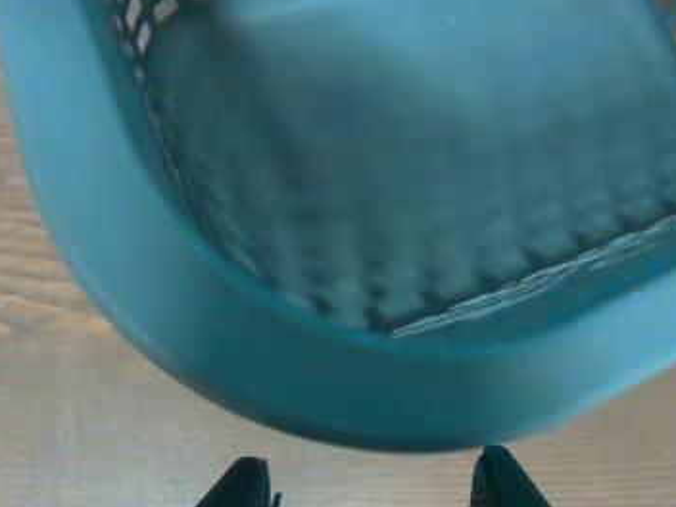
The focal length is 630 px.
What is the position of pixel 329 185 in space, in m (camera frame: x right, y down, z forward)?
(-0.005, -0.040, 0.374)

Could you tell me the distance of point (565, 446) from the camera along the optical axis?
0.388 m

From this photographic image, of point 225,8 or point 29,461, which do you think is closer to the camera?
point 29,461

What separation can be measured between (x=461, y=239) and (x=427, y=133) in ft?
0.238

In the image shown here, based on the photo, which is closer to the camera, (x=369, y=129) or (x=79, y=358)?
(x=79, y=358)

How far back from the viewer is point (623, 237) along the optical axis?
395mm

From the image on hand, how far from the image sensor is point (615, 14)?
0.447 m

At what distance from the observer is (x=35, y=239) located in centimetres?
36.9

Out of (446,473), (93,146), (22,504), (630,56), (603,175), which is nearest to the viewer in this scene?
(93,146)

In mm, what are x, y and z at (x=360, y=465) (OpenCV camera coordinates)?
(13, 124, 362)

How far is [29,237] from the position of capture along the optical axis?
36.9cm

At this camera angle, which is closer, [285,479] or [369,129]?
[285,479]

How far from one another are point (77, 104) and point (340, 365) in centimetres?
6.1

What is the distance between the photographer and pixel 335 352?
0.102 meters

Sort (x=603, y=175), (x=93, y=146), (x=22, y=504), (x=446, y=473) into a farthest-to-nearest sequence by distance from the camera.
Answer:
(x=603, y=175), (x=446, y=473), (x=22, y=504), (x=93, y=146)

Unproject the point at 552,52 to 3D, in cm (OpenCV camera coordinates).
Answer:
(14.7, -13.8, 43.1)

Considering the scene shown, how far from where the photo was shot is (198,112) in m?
0.369

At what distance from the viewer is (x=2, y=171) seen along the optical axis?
0.378 metres

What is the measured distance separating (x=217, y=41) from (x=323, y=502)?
282 mm

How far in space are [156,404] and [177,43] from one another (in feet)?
0.702

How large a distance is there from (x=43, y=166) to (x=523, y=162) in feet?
1.149

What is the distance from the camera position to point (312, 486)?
35.4cm

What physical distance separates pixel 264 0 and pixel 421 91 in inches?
4.53
